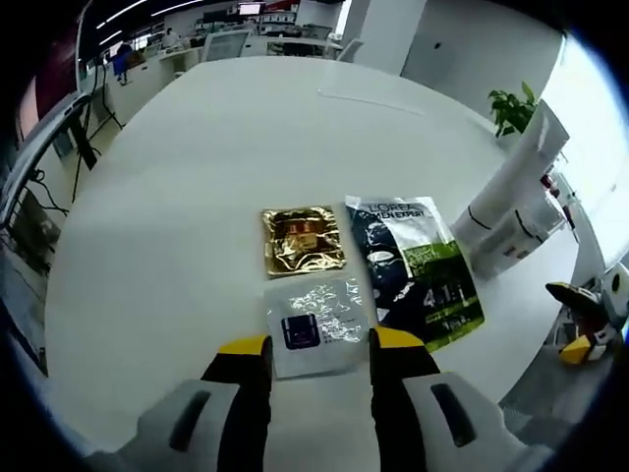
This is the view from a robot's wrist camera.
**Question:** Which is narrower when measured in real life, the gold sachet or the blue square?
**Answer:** blue square

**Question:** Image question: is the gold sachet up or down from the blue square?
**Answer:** up

